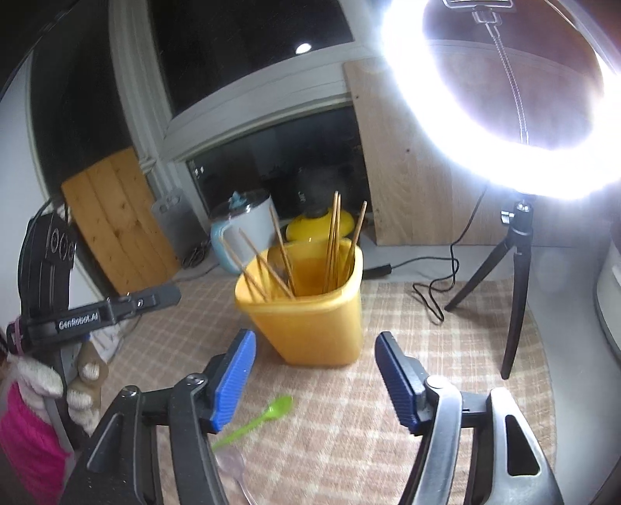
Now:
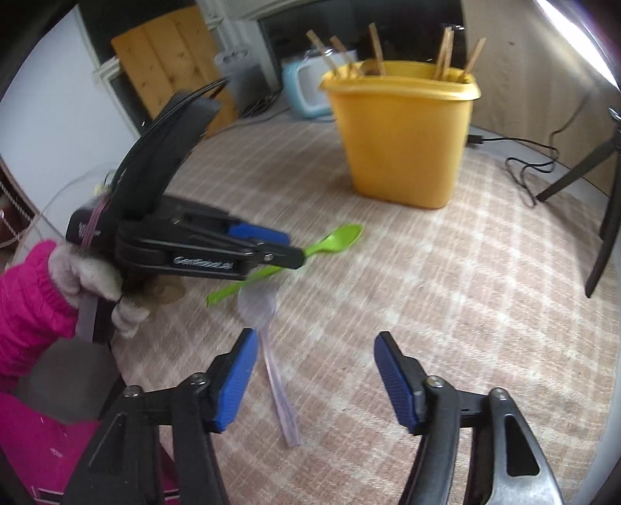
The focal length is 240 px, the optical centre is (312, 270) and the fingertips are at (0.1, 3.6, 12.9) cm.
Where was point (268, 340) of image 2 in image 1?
[244, 484]
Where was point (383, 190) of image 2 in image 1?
[304, 361]
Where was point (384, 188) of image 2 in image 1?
[305, 359]
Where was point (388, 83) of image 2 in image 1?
[286, 305]
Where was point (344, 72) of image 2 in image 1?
[256, 268]
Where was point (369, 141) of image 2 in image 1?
[285, 339]
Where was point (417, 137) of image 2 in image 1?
[319, 332]
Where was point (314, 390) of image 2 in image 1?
out of view
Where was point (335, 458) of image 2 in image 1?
out of view
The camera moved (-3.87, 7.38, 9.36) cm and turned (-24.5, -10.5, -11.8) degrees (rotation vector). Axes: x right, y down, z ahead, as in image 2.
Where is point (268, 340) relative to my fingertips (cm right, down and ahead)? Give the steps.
Same point in image 1: (244, 484)
Lens distortion: too large to triangulate
Estimated depth ≈ 19.9 cm
Right of the camera ≈ -3.8 cm
Down from the camera ≈ 6.0 cm
From the fingertips = (right, down, depth) - fingertips = (-3.8, 6.0, 19.9) - (0.1, 3.6, 12.9) = (-3.9, 2.4, 7.0) cm
Between the fingers? no
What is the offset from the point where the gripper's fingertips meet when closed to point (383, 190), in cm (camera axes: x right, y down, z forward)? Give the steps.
Same point in image 1: (304, 361)
Lens distortion: too large to triangulate
Estimated depth ≈ 24.2 cm
Right of the camera ≈ 7.7 cm
Down from the camera ≈ -8.7 cm
From the fingertips = (right, down, depth) - fingertips = (7.7, -8.7, 24.2) - (0.1, 3.6, 12.9) = (7.6, -12.3, 11.3) cm
Between the fingers? no
